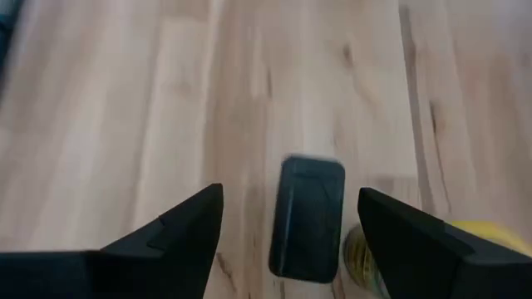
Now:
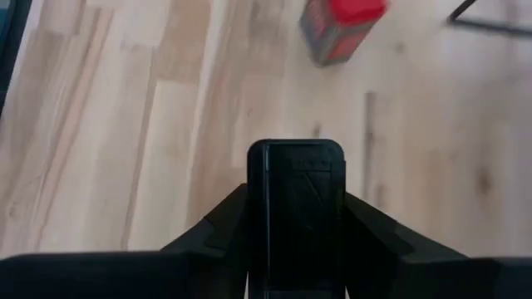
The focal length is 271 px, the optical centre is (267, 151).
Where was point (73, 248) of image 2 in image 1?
[76, 202]
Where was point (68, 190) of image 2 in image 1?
[71, 139]
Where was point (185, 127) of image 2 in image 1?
[196, 63]
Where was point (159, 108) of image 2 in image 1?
[167, 47]
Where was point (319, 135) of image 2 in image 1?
[350, 58]
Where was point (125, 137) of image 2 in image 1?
[132, 80]
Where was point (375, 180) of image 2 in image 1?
[426, 101]
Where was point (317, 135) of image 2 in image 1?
[348, 58]
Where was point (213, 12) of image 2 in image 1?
out of view
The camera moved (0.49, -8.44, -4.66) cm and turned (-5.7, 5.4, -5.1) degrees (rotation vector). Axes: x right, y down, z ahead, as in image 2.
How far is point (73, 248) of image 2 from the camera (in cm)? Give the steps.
In image 1: (76, 202)
Lens distortion: small
With the camera's turn undone = (76, 202) rotated by (5.7, -5.4, 5.1) degrees = (34, 158)
Parallax in y = 158 − 248 = -90 px
Pixels from centre = 158 − 151 = 7 px
Depth = (focal length × move down − pixels from centre × move ahead) ÷ parallax = (271 × (-8.44) − 7 × (-4.66)) ÷ (-90) = (-2287.24 − (-32.62)) ÷ (-90) = -2254.62 ÷ (-90) = 25.1 cm
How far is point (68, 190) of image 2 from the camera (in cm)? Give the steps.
In image 1: (71, 139)
Lens distortion: small
With the camera's turn undone = (71, 139) rotated by (5.7, -5.4, 5.1) degrees = (29, 89)
Parallax in y = 89 − 190 = -101 px
Pixels from centre = 89 − 151 = -62 px
Depth = (focal length × move down − pixels from centre × move ahead) ÷ parallax = (271 × (-8.44) − (-62) × (-4.66)) ÷ (-101) = (-2287.24 − 288.92) ÷ (-101) = -2576.16 ÷ (-101) = 25.5 cm
